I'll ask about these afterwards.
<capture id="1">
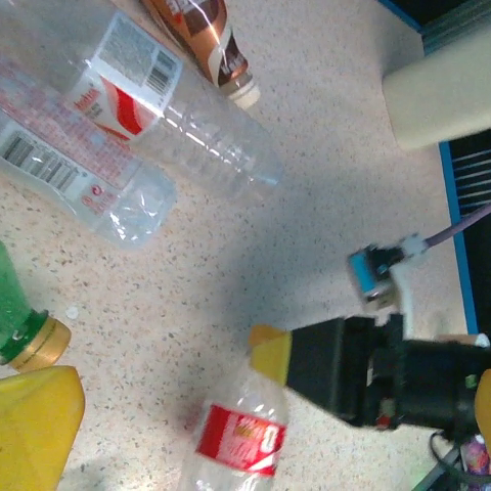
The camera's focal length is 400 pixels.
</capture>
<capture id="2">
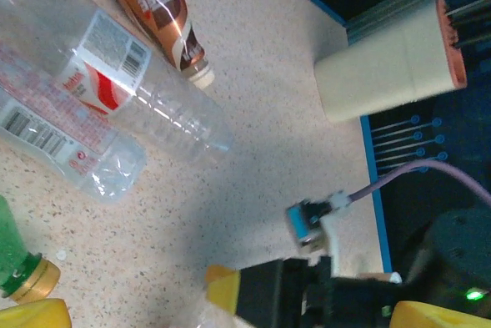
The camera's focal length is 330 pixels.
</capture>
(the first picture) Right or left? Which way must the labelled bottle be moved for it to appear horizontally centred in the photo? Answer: Right.
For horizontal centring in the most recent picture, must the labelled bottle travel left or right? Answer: Right.
